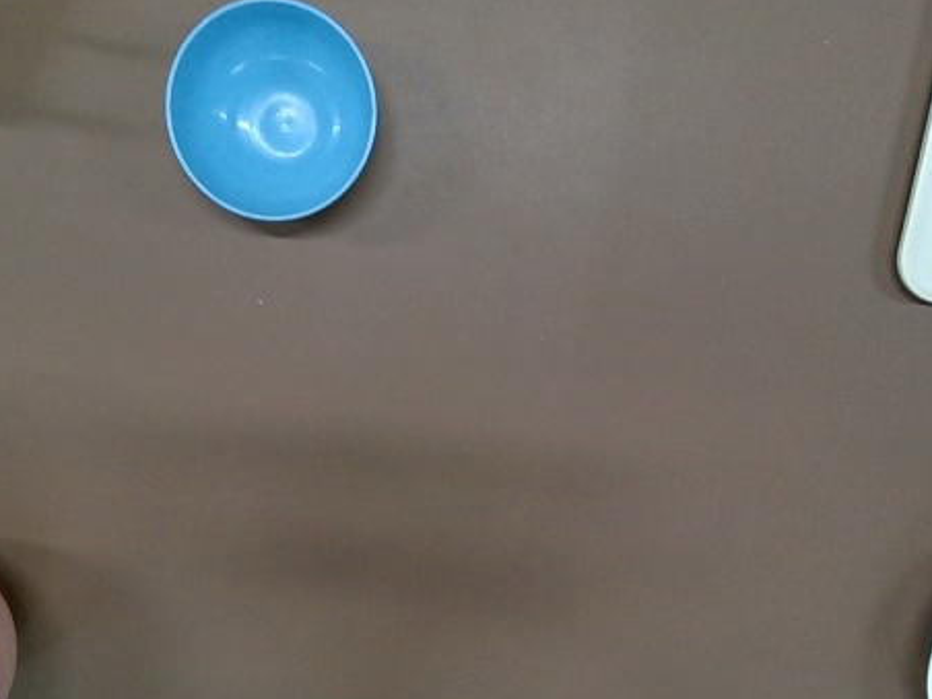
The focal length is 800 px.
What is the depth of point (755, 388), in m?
0.589
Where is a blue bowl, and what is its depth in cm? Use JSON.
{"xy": [269, 91], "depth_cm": 54.0}
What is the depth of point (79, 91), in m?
0.553
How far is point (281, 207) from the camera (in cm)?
54.0
